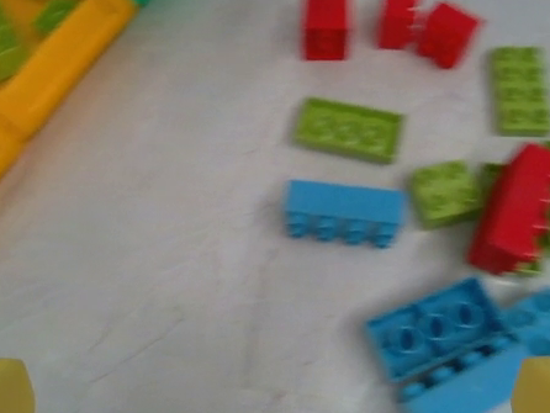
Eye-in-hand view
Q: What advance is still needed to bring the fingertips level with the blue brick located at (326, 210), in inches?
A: 6.3 in forward.
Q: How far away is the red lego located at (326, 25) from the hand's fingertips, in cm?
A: It measures 26.4 cm.
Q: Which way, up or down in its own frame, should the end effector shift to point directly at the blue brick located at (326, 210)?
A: It's down in the gripper's frame.
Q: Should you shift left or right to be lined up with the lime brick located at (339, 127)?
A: Right, judging by the image.
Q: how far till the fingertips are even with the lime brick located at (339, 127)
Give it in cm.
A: 22.2 cm along the approach axis.
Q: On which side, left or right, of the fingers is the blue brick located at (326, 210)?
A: It's right for the blue brick located at (326, 210).
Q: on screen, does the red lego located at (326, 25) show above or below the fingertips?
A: The red lego located at (326, 25) appears above the fingertips in the frame.
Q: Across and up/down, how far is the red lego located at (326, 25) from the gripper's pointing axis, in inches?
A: You'd move 1.5 in right and 1.5 in up.
